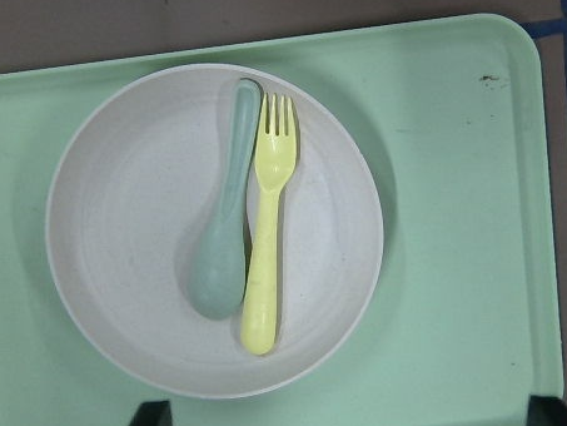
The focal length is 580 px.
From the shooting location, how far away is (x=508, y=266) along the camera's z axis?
0.36 metres

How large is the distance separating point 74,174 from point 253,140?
0.11 meters

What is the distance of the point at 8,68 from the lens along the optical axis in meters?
0.35

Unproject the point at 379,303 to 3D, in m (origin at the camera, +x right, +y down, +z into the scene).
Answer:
(0.061, 0.058, 0.368)

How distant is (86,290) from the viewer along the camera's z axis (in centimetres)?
35.8

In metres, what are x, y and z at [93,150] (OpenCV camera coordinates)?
(-0.112, -0.036, 0.344)

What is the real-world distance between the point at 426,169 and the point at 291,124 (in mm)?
89

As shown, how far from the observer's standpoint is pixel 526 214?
1.171 ft

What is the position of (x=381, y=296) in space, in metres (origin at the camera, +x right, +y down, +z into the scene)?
(0.062, 0.053, 0.368)

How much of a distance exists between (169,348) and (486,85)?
25.6 cm

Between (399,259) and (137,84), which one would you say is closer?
(137,84)

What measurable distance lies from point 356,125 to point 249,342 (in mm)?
150

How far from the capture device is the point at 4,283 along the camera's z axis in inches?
14.75

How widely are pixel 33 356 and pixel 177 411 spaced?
99mm

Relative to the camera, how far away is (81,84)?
14.01 inches

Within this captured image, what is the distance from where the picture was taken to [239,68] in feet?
1.07

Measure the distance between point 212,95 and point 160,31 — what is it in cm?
5.0

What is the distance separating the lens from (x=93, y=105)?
14.09 inches

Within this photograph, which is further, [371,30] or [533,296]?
[533,296]

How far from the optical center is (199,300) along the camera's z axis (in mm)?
365
